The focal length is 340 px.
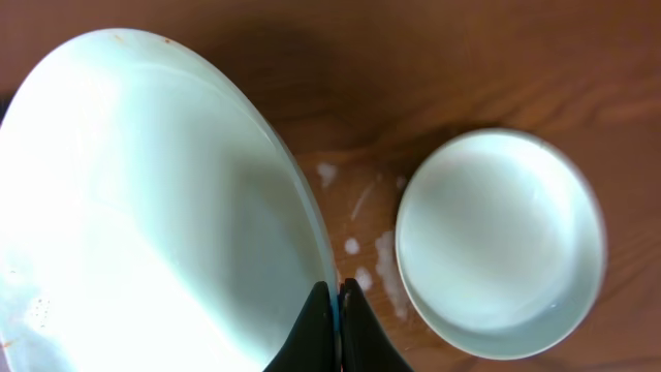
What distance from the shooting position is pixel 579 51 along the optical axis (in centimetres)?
32.5

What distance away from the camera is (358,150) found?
0.955ft

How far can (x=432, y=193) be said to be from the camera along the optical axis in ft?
0.952

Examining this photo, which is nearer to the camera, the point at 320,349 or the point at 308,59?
the point at 320,349

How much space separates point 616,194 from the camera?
312 mm

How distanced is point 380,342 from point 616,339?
14.13 inches

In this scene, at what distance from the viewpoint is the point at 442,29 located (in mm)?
313

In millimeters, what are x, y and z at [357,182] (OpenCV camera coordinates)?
(26, -2, 288)

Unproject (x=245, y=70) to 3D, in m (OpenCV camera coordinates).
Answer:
(-0.071, -0.098, 0.288)

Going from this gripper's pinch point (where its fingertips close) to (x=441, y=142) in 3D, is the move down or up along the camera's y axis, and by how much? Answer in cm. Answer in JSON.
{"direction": "up", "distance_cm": 7.3}

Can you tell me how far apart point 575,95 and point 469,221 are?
0.548 ft

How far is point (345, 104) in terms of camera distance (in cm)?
29.4

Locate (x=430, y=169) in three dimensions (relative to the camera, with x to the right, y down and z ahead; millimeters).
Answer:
(89, -13, 289)

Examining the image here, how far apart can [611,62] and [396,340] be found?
339 millimetres

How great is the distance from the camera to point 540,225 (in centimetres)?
29.9

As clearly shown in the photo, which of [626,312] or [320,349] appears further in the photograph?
[626,312]

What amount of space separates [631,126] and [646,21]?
0.370 ft

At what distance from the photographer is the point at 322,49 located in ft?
0.978

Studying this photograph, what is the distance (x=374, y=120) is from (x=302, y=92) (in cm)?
6.8

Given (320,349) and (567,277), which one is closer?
(320,349)

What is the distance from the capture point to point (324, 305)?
77 mm

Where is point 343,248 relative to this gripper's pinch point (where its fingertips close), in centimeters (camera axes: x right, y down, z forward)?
(1.4, 1.8, 18.5)

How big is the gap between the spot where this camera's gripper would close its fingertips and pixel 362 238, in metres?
0.190

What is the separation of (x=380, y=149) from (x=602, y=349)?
0.265 m

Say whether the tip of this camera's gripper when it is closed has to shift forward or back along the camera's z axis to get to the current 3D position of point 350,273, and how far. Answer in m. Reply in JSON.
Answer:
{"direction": "forward", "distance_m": 0.183}
